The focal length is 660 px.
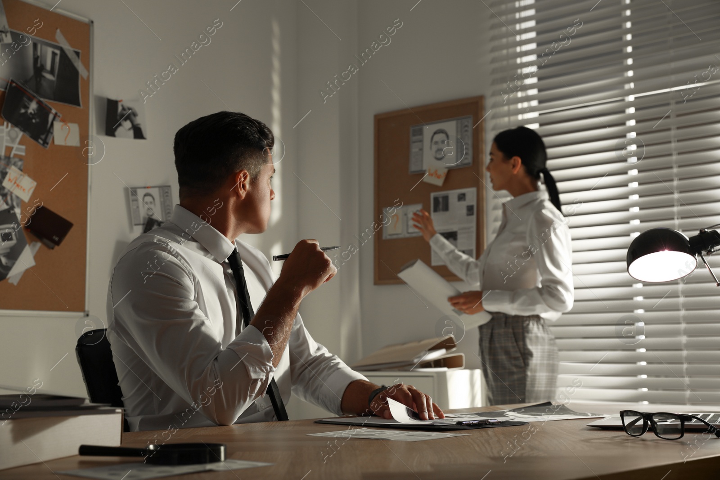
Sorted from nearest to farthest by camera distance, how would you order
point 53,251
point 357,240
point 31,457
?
1. point 31,457
2. point 53,251
3. point 357,240

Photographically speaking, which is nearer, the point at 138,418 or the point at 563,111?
the point at 138,418

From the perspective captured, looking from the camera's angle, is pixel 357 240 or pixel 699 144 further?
pixel 357 240

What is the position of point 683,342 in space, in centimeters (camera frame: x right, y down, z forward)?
(143, 45, 291)

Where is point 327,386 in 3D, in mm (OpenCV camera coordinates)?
(-74, 335, 1497)

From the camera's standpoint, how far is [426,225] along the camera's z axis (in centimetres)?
320

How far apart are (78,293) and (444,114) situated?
2070mm

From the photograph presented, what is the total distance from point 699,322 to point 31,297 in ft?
9.05

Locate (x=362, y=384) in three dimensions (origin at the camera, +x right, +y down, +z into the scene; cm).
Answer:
(1, 32, 144)

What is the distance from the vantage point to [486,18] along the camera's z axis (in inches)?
140

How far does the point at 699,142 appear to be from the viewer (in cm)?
296

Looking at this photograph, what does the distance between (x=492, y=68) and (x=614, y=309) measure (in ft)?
4.58

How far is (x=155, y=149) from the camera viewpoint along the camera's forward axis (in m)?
2.99

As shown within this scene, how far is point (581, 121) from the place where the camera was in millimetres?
3279

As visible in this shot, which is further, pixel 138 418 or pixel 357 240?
pixel 357 240

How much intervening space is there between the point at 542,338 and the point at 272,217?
1746mm

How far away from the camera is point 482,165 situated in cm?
345

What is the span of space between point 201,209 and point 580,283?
223 centimetres

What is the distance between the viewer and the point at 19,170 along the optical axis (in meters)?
2.41

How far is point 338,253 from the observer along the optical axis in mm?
3713

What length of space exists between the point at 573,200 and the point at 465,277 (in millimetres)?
701

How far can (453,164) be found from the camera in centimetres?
354

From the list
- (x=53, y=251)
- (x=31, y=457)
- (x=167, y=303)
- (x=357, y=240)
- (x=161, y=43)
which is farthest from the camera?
(x=357, y=240)
